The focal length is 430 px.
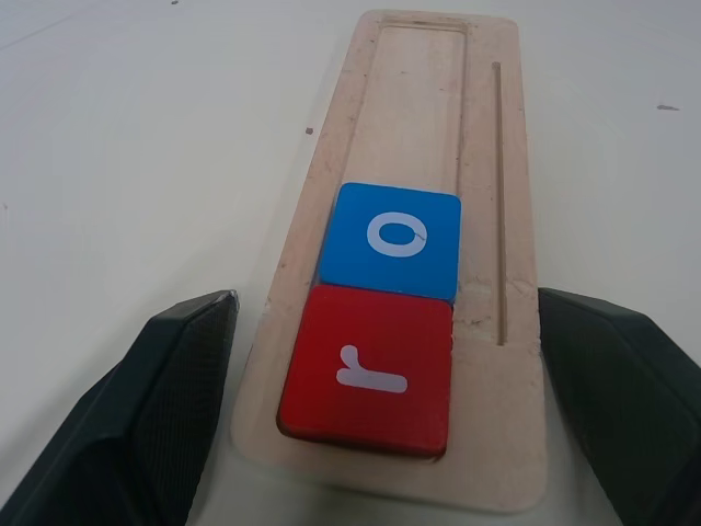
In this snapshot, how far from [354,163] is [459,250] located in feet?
0.122

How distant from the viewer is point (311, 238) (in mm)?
101

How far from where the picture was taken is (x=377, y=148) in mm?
119

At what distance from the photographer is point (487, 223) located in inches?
4.06

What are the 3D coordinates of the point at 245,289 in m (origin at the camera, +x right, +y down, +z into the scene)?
(-0.027, 0.006, 0.110)

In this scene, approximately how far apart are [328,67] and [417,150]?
65 mm

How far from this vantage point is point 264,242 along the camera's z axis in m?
0.118

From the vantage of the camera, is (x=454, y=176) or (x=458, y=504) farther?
(x=454, y=176)

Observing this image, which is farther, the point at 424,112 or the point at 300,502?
the point at 424,112

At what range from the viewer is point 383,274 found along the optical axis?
8.8cm

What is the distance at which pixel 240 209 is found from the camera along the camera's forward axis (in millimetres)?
123

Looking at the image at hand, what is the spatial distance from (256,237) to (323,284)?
3.9 cm

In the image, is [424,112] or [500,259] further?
[424,112]

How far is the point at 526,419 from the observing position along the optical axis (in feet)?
0.254

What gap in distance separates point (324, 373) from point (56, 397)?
0.063 meters

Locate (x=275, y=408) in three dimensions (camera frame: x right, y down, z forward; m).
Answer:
(-0.013, 0.026, 0.077)

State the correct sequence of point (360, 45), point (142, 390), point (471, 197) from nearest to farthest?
1. point (142, 390)
2. point (471, 197)
3. point (360, 45)

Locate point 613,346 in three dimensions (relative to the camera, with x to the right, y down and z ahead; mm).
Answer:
(43, 13, 70)

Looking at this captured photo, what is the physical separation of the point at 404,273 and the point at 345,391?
2.6 centimetres

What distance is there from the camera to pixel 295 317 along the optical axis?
9.0 cm

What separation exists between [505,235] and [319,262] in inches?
1.72

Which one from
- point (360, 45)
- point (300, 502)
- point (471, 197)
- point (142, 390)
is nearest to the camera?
point (142, 390)

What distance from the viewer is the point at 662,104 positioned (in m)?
0.142
